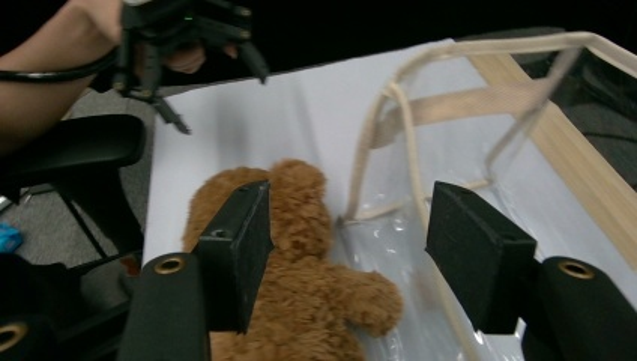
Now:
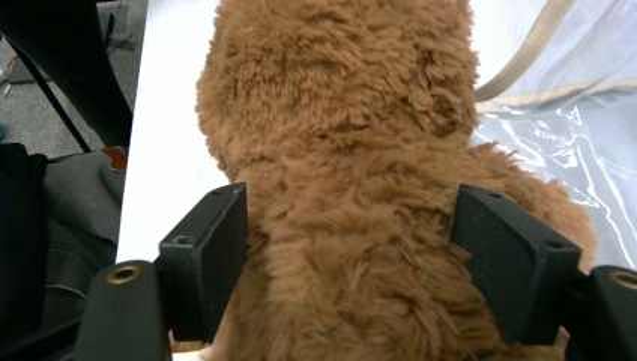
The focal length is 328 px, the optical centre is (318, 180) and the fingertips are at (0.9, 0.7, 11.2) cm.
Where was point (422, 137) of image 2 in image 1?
[283, 264]
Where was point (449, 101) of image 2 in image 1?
[303, 242]
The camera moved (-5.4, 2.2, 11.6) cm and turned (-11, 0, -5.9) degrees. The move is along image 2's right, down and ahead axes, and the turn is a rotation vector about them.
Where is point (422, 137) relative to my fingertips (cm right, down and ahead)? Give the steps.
Same point in image 1: (283, 264)
Lens distortion: small
Without the rotation = (283, 264) rotated by (11, 0, 5.9) degrees = (279, 196)
Disparity in x = 279 - 422 = -143 px
Pixels from centre = 279 - 318 = -39 px
Depth = (focal length · move right - pixels from centre · move ahead) / disparity = (328 · (-5.4) - (-39) · 11.6) / (-143) = (-1771.2 - (-452.4)) / (-143) = -1318.8 / (-143) = 9.2 cm
Right of the camera = (x - centre x) · depth / focal length = (422 - 318) · 9.2 / 328 = 2.9 cm
Down from the camera = (y - centre y) · depth / focal length = (137 - 180) · 9.2 / 328 = -1.2 cm
Offset = (right, down, depth) - fingertips = (2.9, -1.2, 9.2) - (0.9, 0.7, 11.2) = (2.0, -1.9, -2.0) cm
Would closing now pinch that exact spot? no
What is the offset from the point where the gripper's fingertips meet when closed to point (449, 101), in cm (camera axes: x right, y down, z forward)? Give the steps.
Same point in image 1: (303, 242)
Lens distortion: small
Without the rotation = (303, 242) rotated by (11, 0, 5.9) degrees = (300, 177)
Disparity in x = 300 - 449 = -149 px
Pixels from centre = 300 - 318 = -18 px
Depth = (focal length · move right - pixels from centre · move ahead) / disparity = (328 · (-5.4) - (-18) · 11.6) / (-149) = (-1771.2 - (-208.8)) / (-149) = -1562.4 / (-149) = 10.5 cm
Right of the camera = (x - centre x) · depth / focal length = (449 - 318) · 10.5 / 328 = 4.2 cm
Down from the camera = (y - centre y) · depth / focal length = (101 - 180) · 10.5 / 328 = -2.5 cm
Offset = (right, down, depth) - fingertips = (4.2, -2.5, 10.5) - (0.9, 0.7, 11.2) = (3.3, -3.2, -0.7) cm
Would closing now pinch that exact spot? no
